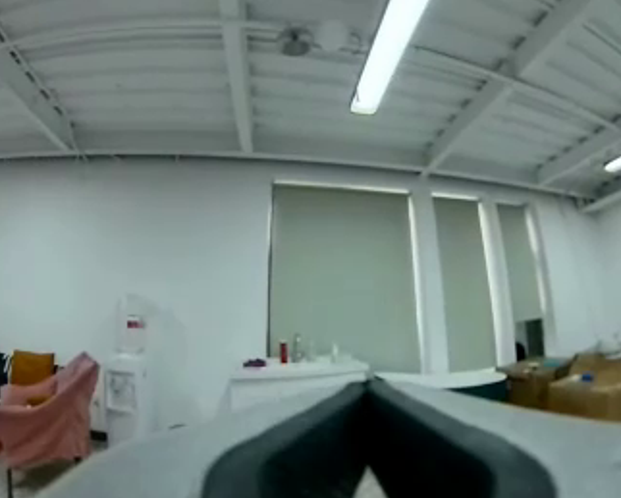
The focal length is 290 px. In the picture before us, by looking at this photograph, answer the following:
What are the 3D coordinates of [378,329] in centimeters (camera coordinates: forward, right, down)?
(343.1, 82.2, 98.9)

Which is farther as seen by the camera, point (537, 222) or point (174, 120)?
point (537, 222)

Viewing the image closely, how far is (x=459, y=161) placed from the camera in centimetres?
374.1

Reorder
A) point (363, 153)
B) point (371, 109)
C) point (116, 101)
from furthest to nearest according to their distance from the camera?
point (363, 153)
point (116, 101)
point (371, 109)

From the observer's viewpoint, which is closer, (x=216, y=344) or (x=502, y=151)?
(x=216, y=344)

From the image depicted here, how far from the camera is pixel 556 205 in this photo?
409.7 centimetres

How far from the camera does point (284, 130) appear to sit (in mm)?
3349

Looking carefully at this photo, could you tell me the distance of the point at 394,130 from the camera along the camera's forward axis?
129.02 inches

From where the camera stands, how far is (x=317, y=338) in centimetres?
329.8

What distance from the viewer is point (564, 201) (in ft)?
13.628

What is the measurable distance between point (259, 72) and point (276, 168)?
1.371 metres

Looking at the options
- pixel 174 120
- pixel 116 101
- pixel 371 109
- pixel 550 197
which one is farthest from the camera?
pixel 550 197

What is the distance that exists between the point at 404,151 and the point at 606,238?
14.463ft

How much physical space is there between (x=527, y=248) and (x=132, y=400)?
18.337 ft

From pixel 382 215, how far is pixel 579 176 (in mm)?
3707

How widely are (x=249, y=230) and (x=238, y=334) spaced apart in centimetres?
118.4

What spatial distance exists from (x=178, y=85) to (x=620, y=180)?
6.896 m

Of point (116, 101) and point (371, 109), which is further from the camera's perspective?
point (116, 101)

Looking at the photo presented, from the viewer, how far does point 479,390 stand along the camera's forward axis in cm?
250.5

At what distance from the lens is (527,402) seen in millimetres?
2413

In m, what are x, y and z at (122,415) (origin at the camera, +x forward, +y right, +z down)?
(2.372, -1.806, 1.557)

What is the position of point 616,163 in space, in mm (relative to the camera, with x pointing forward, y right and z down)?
(2655, 4208, -1199)

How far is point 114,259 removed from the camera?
10.073 ft
